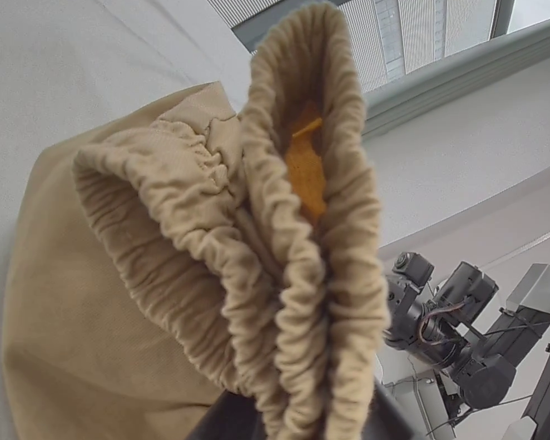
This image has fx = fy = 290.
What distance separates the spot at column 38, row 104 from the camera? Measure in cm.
20.1 centimeters
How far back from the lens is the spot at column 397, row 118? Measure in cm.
176.8 centimeters
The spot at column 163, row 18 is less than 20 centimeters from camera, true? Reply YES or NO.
NO
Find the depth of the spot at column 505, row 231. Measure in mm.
1966 millimeters
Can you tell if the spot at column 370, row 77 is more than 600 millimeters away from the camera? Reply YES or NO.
YES
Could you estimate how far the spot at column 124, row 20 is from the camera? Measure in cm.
34.9 centimeters
